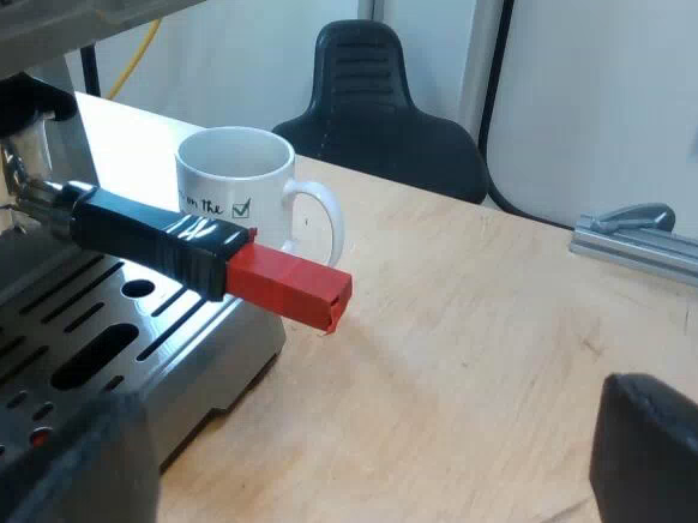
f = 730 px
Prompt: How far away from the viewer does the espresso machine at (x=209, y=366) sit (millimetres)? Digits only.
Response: 391

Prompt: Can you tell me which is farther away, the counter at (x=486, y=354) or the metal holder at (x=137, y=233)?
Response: counter

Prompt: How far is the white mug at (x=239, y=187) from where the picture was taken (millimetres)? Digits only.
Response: 471

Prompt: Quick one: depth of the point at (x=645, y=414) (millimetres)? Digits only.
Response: 99

